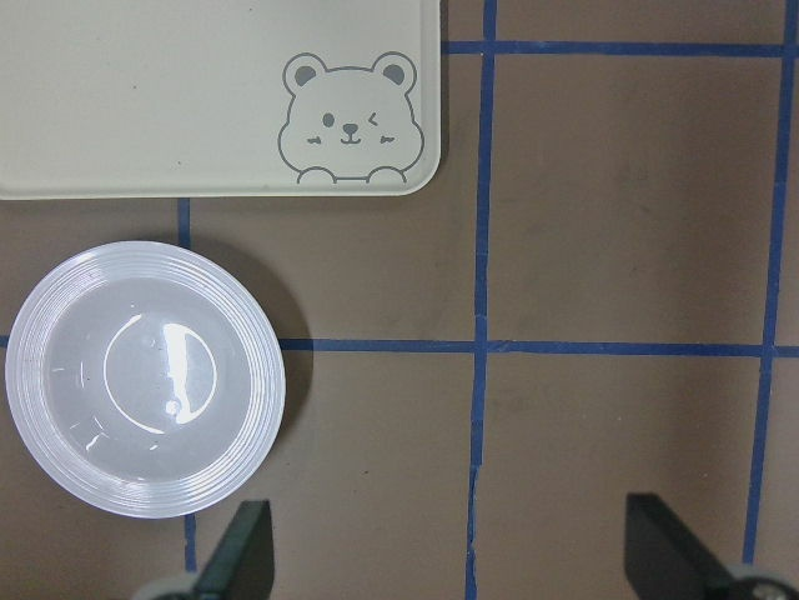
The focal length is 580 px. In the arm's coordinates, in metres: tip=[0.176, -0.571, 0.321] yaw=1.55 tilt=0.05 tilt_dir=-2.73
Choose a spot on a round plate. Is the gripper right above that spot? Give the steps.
Round plate: at (145, 380)
Where the gripper would land: (426, 351)
Error right in the image ≈ -0.237 m
Error up in the image ≈ -0.021 m
Image right, in the arm's axes = (cos(yaw), sin(yaw)) = (cos(1.55), sin(1.55)) = (0.021, 1.000)
Image up, in the arm's axes = (-sin(yaw), cos(yaw)) = (-1.000, 0.021)
Move = error right × image right + error up × image up = -0.237 × (0.021, 1.000) + (-0.021) × (-1.000, 0.021) = (0.016, -0.237) m
New position = tip + move = (0.176, -0.571) + (0.016, -0.237) = (0.192, -0.808) m
Distance to move = √(0.016² + (-0.237)²) = 0.238 m
Lined up (within 0.02 m)? 0.238 ≥ 0.02, so no
